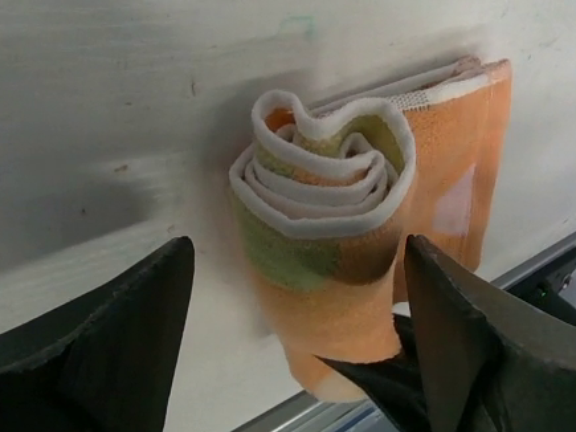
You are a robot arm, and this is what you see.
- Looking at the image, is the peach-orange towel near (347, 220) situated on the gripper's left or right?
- right
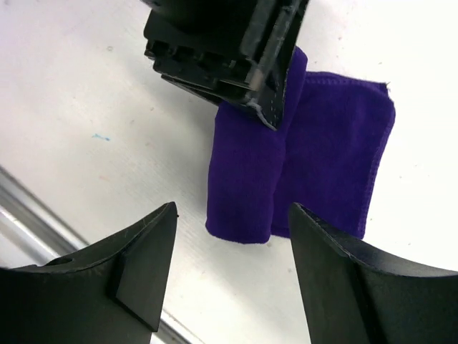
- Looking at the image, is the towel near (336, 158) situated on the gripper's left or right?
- right
